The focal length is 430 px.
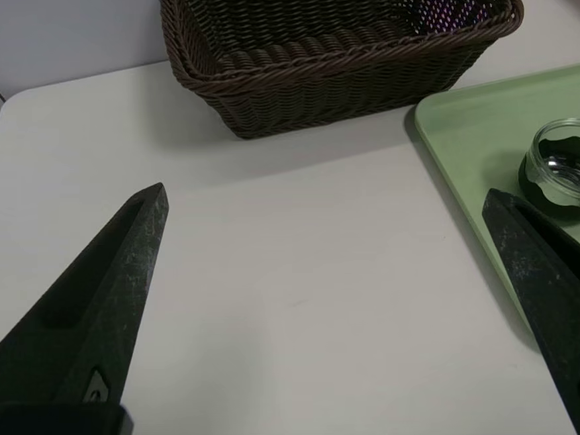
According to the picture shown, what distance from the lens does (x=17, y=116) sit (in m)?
0.47

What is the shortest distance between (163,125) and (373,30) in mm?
262

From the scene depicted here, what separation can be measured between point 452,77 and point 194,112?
0.26 m

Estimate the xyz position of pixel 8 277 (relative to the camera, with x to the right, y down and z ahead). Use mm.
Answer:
(-234, 50, 354)

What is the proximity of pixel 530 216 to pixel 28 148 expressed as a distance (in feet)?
1.56

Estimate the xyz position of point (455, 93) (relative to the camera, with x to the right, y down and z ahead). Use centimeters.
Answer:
(16.3, -12.3, 41.8)

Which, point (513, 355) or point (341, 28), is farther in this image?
point (341, 28)

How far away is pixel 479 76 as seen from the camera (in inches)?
17.71

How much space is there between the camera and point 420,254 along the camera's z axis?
33.5 centimetres

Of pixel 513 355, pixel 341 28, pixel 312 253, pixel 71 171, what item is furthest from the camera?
pixel 341 28

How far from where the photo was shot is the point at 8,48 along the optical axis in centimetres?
45.6

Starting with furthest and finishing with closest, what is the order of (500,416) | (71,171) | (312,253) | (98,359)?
(71,171) > (312,253) > (500,416) > (98,359)

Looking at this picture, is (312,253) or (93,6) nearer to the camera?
(312,253)

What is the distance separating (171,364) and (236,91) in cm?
20.5

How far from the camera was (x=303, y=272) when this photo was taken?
335 millimetres

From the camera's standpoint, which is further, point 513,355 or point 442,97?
point 442,97

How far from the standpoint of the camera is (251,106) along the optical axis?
36.7cm

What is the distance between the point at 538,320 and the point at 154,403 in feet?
0.86

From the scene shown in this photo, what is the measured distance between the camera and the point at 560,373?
0.294 ft

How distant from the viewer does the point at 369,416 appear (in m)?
0.27

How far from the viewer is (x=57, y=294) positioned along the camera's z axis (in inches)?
3.18

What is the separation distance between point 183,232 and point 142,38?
0.848ft

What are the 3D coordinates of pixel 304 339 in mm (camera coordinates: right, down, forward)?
(10, 87, 304)
